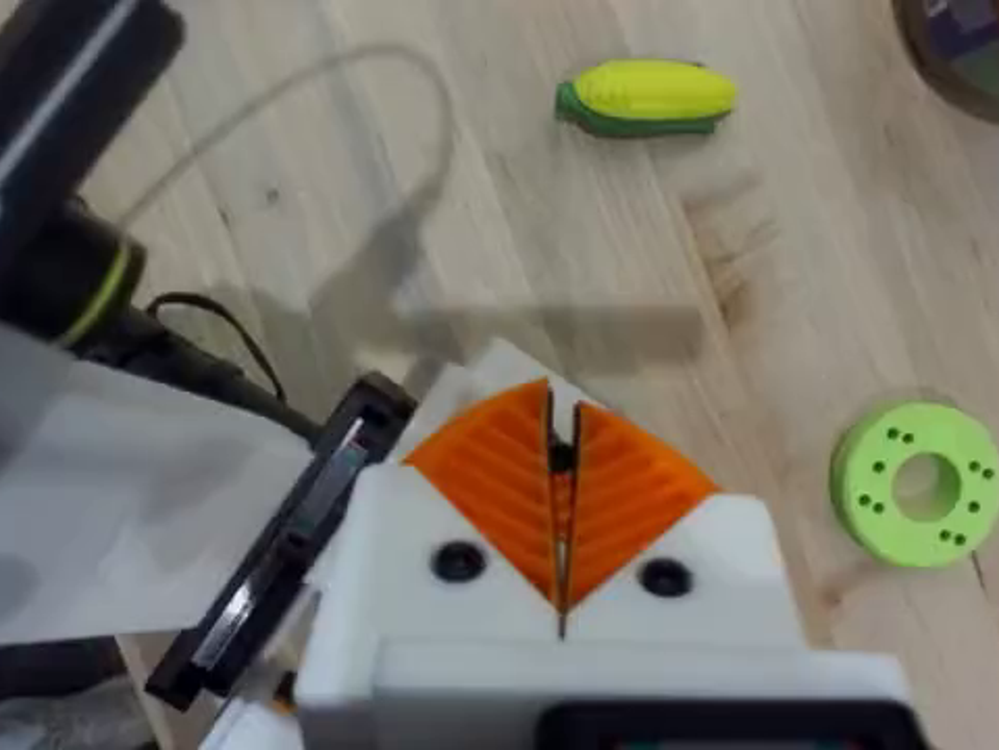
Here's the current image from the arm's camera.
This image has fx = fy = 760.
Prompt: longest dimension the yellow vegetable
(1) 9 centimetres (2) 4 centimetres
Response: 1

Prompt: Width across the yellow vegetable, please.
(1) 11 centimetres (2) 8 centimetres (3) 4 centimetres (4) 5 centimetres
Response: 3

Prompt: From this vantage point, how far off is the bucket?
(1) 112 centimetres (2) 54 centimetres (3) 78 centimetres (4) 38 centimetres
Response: 4

